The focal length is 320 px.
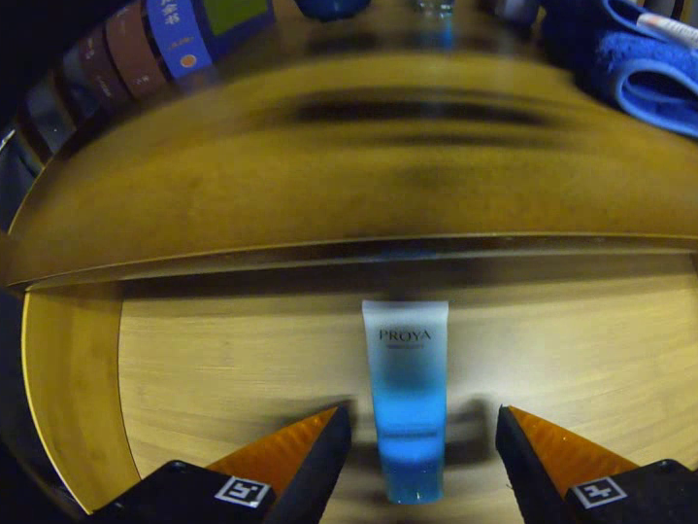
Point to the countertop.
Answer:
[344,182]

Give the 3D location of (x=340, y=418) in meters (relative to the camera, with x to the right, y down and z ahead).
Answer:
(-0.008, 0.089, 0.143)

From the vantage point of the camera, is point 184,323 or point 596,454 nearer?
point 596,454

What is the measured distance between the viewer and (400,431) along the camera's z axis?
0.131 metres

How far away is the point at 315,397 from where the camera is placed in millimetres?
172

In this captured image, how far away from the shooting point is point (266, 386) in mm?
180

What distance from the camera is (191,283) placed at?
0.226 m

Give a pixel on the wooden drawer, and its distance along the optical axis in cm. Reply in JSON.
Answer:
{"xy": [624, 357], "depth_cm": 13.7}

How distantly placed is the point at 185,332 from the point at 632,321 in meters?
0.316

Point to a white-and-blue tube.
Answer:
(408, 386)

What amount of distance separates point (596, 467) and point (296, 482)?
0.102 metres

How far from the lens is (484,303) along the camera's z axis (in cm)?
17.5

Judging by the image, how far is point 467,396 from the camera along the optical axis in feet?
0.503

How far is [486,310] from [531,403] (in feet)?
0.232

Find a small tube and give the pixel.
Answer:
(678, 31)

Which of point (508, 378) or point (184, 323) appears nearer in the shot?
point (508, 378)

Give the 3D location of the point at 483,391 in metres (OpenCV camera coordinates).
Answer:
(0.073, 0.083, 0.152)

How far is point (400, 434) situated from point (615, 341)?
0.152 metres

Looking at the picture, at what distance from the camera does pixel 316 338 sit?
0.614 ft

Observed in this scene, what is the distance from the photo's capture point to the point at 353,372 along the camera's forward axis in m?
0.174

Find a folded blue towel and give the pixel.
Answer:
[673,85]
